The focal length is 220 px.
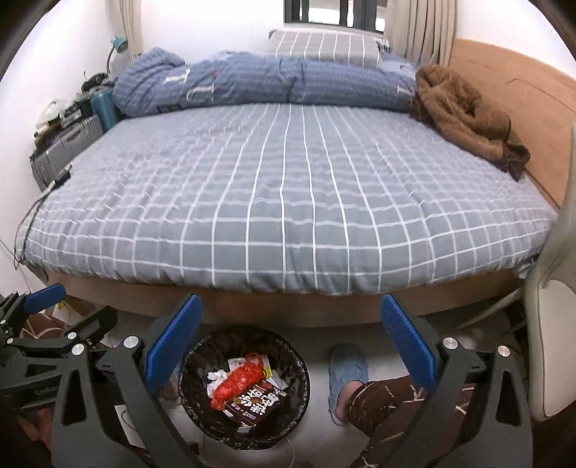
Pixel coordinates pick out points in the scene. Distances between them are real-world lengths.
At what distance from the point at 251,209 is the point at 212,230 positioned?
0.210 ft

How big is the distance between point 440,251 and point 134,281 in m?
0.503

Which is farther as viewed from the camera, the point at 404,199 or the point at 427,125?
the point at 427,125

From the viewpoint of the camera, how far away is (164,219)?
0.314 m

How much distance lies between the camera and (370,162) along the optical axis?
0.459 meters

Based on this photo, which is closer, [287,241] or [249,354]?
[287,241]

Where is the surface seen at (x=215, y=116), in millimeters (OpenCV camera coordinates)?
(-304, -462, 743)

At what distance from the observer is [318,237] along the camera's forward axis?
0.305 meters

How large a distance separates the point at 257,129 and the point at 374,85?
0.627 meters

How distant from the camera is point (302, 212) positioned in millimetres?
325

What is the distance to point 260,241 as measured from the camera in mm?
294

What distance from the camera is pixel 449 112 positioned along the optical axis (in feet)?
2.058

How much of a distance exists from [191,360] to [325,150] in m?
0.578

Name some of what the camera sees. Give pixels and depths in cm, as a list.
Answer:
- bin [298, 388]: 38.8 cm

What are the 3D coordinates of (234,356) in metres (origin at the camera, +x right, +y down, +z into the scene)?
(-0.156, 0.325, 0.514)

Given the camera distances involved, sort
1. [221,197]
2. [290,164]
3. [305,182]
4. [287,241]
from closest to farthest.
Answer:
[287,241] → [221,197] → [305,182] → [290,164]

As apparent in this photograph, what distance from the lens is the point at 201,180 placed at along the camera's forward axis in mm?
395

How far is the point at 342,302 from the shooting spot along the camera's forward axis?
0.381 m
